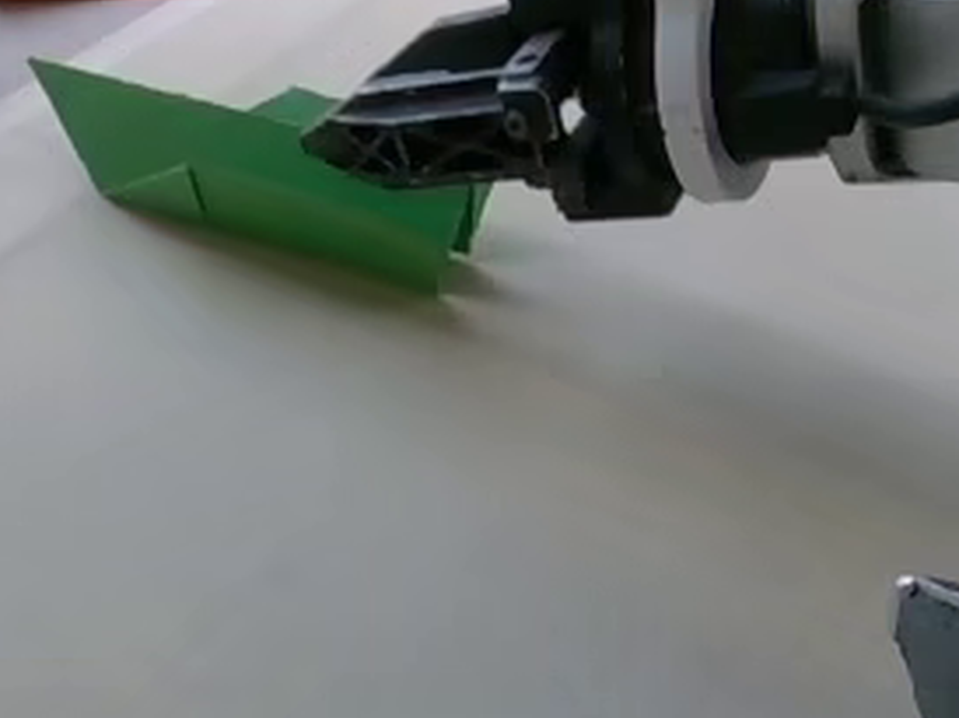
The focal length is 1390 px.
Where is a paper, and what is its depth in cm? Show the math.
Pixel: (180, 159)
Edge pixels: (51, 100), (478, 226)
Size in pixels = √((478 − 51)² + (226 − 100)²) = 445 px
True size ≈ 13.2 cm
Distance = focal length × true size / size in pixels = 1390 × 13.2 / 445 = 41.2 cm
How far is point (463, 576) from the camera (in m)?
0.31
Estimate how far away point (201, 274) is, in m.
0.40
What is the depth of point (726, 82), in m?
0.33
